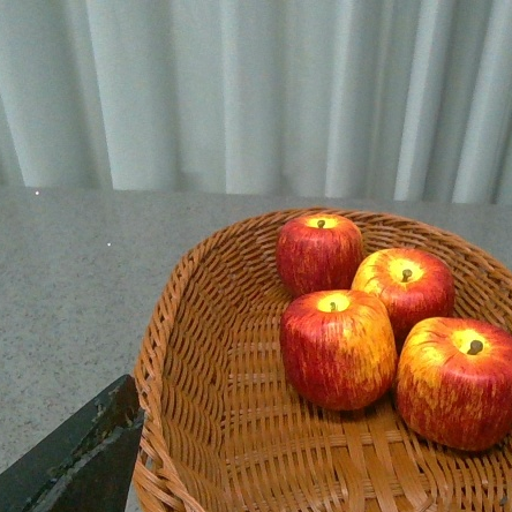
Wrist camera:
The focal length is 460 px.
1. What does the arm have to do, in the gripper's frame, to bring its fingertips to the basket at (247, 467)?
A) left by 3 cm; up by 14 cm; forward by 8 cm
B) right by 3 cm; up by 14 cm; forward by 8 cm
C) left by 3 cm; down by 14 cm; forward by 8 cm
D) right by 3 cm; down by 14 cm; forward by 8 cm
C)
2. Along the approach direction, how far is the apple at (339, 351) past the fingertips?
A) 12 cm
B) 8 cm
A)
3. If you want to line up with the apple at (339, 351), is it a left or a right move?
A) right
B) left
A)
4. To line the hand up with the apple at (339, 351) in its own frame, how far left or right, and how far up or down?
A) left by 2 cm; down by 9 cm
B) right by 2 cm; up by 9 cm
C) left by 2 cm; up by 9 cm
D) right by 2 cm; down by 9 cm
D)
